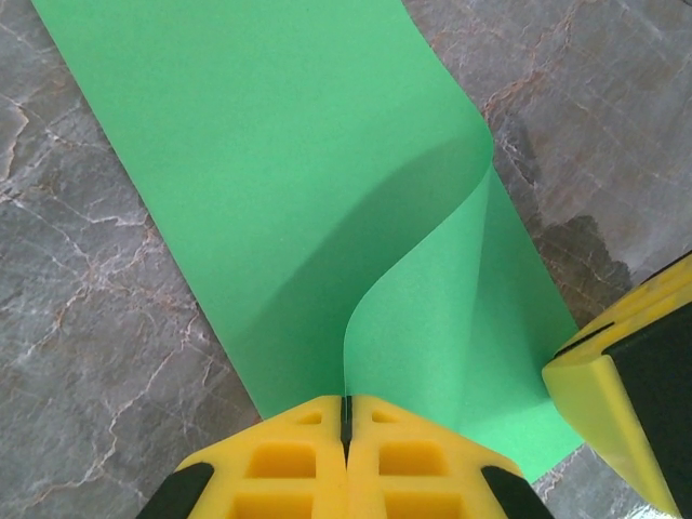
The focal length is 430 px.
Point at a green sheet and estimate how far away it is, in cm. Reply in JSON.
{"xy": [306, 156], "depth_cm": 11.9}
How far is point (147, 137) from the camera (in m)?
0.110
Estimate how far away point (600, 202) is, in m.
0.138
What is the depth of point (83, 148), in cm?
10.8
